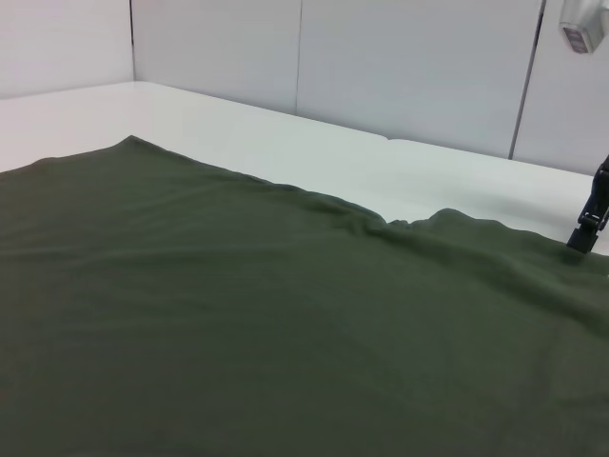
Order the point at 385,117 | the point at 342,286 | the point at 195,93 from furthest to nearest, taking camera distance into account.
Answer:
the point at 195,93
the point at 385,117
the point at 342,286

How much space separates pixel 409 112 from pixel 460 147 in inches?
3.80

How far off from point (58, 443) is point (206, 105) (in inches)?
32.29

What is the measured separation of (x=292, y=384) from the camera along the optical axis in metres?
0.357

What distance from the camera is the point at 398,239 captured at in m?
0.554

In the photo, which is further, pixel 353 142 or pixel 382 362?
pixel 353 142

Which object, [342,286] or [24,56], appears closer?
[342,286]

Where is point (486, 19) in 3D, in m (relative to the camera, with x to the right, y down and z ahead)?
(0.263, -0.298, 0.816)

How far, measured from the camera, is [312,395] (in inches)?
13.71

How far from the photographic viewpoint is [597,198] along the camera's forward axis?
1.727 feet

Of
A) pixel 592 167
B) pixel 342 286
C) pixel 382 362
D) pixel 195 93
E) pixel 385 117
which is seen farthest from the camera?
pixel 195 93

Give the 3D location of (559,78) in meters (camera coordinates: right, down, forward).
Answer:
(0.354, -0.209, 0.791)

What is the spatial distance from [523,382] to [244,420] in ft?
0.591

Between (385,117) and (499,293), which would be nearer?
(499,293)

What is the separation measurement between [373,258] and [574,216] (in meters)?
0.276

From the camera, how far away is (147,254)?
1.653 ft

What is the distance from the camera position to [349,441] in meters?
0.316

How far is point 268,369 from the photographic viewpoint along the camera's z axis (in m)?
0.368

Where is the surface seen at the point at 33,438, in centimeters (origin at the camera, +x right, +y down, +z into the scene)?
(-13.8, 10.8, 30.5)

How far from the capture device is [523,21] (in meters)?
0.792

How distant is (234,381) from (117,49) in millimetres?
939

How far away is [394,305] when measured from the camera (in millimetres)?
449

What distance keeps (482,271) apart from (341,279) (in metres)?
0.126
